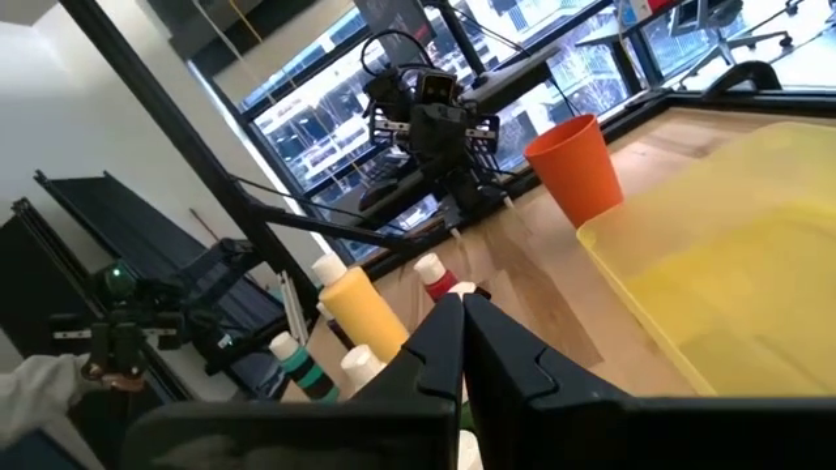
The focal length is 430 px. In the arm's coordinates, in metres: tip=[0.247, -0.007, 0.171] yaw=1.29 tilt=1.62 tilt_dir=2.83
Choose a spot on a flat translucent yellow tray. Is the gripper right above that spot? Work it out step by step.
Flat translucent yellow tray: pixel (732, 261)
Going straight down, the gripper lands: below the image
Error right in the image ≈ 0.158 m
Error up in the image ≈ 0.217 m
Image right, in the arm's axes = (cos(yaw), sin(yaw)) = (cos(1.29), sin(1.29)) = (0.277, 0.961)
Image up, in the arm's axes = (-sin(yaw), cos(yaw)) = (-0.961, 0.277)
Move = error right · image right + error up · image up = 0.158 · (0.277, 0.961) + 0.217 · (-0.961, 0.277) = (-0.165, 0.212) m
New position = tip + move = (0.247, -0.007) + (-0.165, 0.212) = (0.082, 0.205) m
Distance to move = √((-0.165)² + 0.212²) = 0.269 m
Lined up (within 0.02 m)? 0.269 ≥ 0.02, so no
